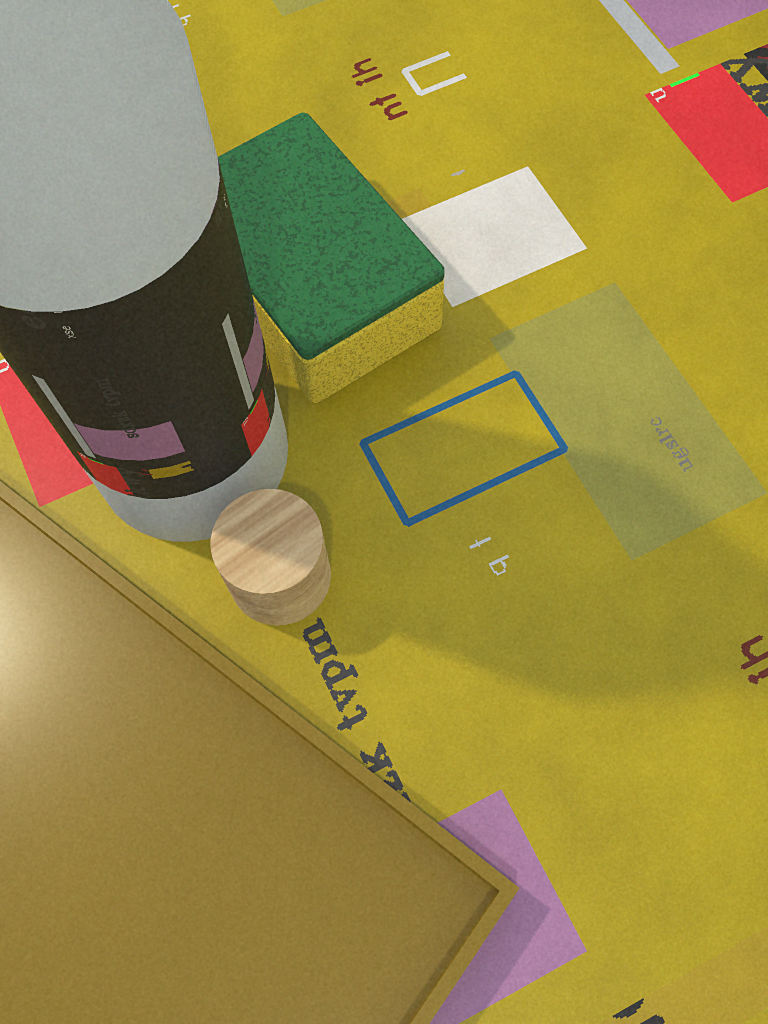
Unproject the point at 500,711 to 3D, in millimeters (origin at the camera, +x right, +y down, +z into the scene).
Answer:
(41, 70, 344)

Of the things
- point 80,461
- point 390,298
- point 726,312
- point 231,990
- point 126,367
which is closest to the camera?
point 126,367

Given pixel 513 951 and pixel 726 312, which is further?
pixel 726 312

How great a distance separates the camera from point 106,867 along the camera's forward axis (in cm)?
32.4

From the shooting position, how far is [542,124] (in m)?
0.45

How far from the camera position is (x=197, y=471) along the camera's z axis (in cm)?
32.3

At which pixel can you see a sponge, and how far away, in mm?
(326, 258), 374 mm

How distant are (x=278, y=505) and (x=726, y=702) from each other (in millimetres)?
171

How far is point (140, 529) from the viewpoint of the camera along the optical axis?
0.37m

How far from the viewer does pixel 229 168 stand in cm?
39.3

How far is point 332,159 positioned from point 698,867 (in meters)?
0.29

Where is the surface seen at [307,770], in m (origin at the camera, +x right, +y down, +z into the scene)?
(-0.026, 0.088, 0.335)

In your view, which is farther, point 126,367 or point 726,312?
point 726,312

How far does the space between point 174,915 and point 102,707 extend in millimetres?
75

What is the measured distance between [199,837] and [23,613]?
0.11m

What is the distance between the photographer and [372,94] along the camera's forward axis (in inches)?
18.08

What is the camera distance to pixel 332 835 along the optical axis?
0.33 meters

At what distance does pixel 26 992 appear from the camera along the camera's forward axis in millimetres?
310
